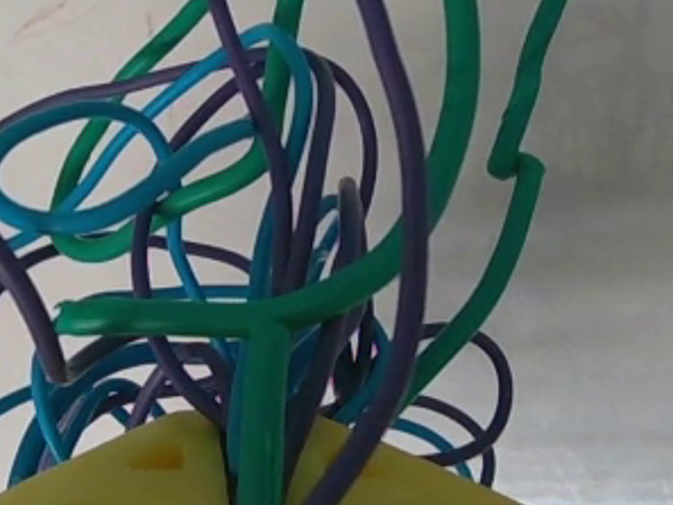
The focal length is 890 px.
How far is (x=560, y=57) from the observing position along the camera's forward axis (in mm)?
155

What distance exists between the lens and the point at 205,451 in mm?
82

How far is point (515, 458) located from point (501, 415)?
1.0 centimetres

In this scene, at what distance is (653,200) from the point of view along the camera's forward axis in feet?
0.50

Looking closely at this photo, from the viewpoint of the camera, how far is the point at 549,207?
160 millimetres

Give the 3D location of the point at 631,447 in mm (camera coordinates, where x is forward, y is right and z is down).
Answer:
(162, 50, 33)

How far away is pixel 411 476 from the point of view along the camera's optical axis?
7.9 cm

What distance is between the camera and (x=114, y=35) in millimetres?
190

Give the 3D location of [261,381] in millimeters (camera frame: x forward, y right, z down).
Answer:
(70, -6, 10)

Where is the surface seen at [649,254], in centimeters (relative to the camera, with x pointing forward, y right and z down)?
(15.5, 5.2, 0.0)

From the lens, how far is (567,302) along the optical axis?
0.531ft

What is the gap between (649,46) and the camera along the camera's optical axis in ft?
0.49

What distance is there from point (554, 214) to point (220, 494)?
10.1 centimetres

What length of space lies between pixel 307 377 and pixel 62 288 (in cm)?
14.2

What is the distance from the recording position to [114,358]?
0.11m
